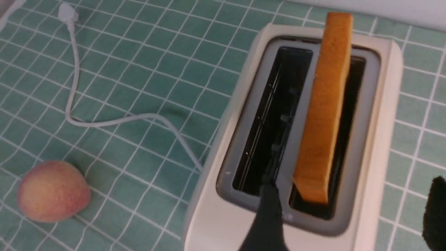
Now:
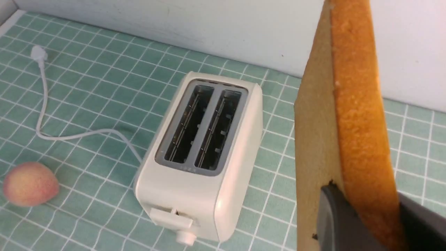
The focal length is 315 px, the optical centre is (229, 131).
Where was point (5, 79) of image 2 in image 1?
[33, 47]
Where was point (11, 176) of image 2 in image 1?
[25, 183]
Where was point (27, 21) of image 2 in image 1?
out of view
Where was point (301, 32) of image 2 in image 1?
out of view
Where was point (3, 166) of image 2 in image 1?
[29, 160]
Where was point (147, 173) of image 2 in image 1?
[203, 214]
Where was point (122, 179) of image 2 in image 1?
[171, 185]
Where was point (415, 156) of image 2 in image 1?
out of view
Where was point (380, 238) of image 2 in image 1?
on the gripper
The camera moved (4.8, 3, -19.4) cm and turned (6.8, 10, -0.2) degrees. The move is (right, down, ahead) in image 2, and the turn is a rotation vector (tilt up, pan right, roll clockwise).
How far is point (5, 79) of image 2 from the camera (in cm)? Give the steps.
Same point in image 1: (33, 47)
Lens distortion: small
With the camera's turn undone = (33, 47) rotated by (-6.8, -10, 0.2) degrees = (-46, 77)
Shift in x = -46 - 5 = -51 px
Pixels from centre = -46 - 229 = -275 px
Depth = (focal length × move right - pixels from centre × move ahead) / shift = (315 × 4.8 - (-275) × (-19.4)) / (-51) = (1512 - 5335) / (-51) = -3823 / (-51) = 75.0 cm
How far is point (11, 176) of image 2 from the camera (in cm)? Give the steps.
Same point in image 1: (25, 183)
Lens distortion: small
With the camera's turn undone = (25, 183) rotated by (-6.8, -10, 0.2) degrees = (-73, 232)
Shift in x = -73 - 11 = -84 px
Pixels from centre = -73 - 229 = -302 px
Depth = (focal length × move right - pixels from centre × move ahead) / shift = (315 × 4.8 - (-302) × (-19.4)) / (-84) = (1512 - 5858.8) / (-84) = -4346.8 / (-84) = 51.7 cm
